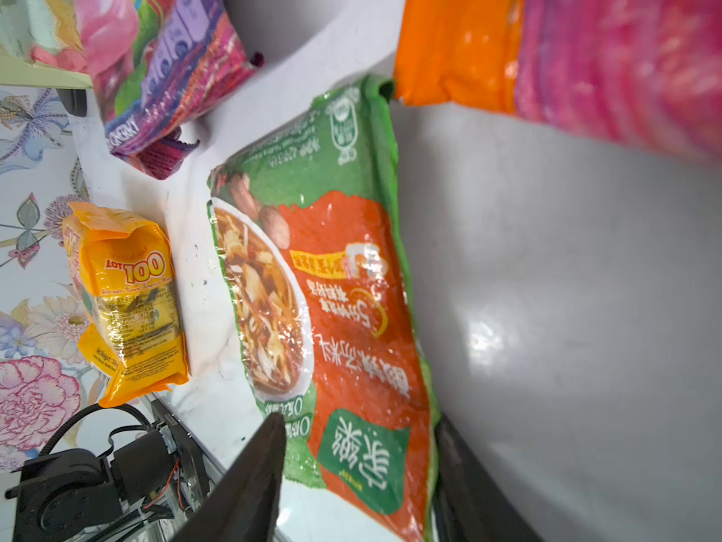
What's the camera's distance to the point at (367, 66)? Measure in inches. Answer in JSON. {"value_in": 3.3}
how far is it the point at (370, 312) to the point at (539, 367)
Measure in inches. Answer in JSON. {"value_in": 1.7}
Which is further off, the point at (376, 402) or the point at (539, 367)? Answer in JSON. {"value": "point at (376, 402)"}
How much distance separates the camera from the point at (479, 398)? Measure in inches. Answer in JSON. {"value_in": 3.4}
What's the camera's distance to the point at (443, 344)? Measure in inches. Answer in JSON. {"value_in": 3.5}
Can you measure the point at (367, 66) to the point at (376, 402)? Measure in inches. Answer in JSON. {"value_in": 3.7}
Would you say the point at (370, 312) sits under 8.2 inches away from the camera? Answer in JSON. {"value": true}
is the camera less than 8 inches away from the point at (276, 474)
Answer in JSON. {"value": true}
